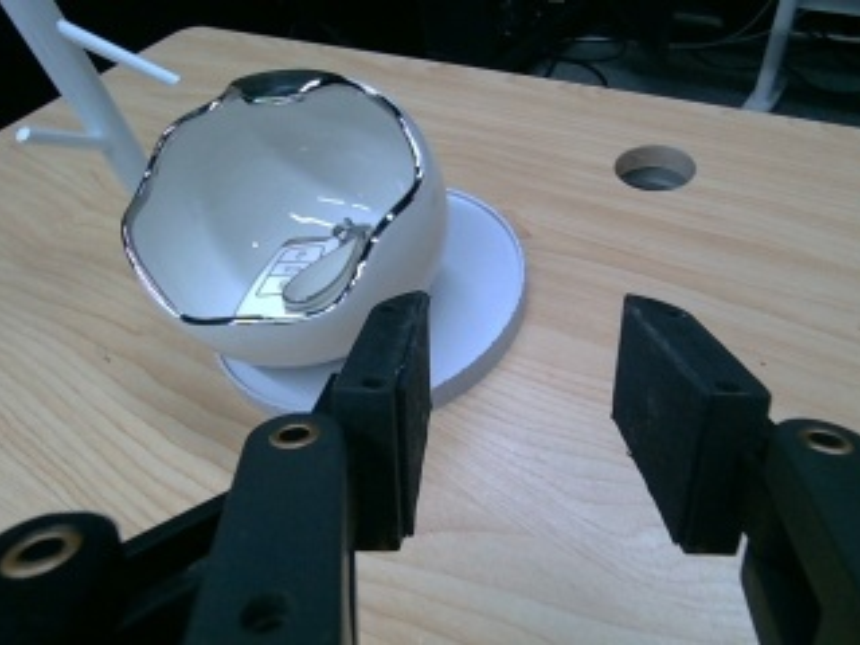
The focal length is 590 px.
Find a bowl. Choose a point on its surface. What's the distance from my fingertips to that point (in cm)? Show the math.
Where the fingertips would meet: pixel (523, 356), depth ≈ 11.2 cm
Bowl: pixel (286, 216), depth ≈ 30.3 cm
Ahead = object depth - fingertip depth = 30.3 - 11.2 = 19.1 cm
Right of the fingertips ≈ -10.8 cm
Down from the fingertips ≈ -6.1 cm
Straight-line distance = √(ahead² + right² + down²) = √(19.1² + (-10.8)² + (-6.1)²) = 22.8 cm
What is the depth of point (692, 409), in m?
0.076
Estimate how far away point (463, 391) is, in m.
0.271
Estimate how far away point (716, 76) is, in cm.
163.0
